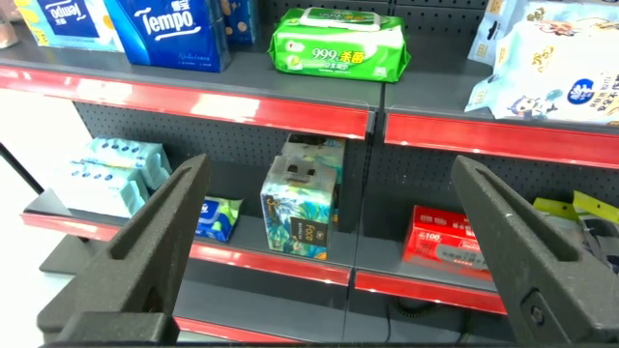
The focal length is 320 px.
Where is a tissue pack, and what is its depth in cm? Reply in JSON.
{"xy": [300, 182], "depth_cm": 57.4}
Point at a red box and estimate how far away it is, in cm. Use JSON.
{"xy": [441, 243], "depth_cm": 61.8}
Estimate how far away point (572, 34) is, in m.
0.334
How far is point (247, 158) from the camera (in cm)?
77.6
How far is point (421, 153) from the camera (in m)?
0.683
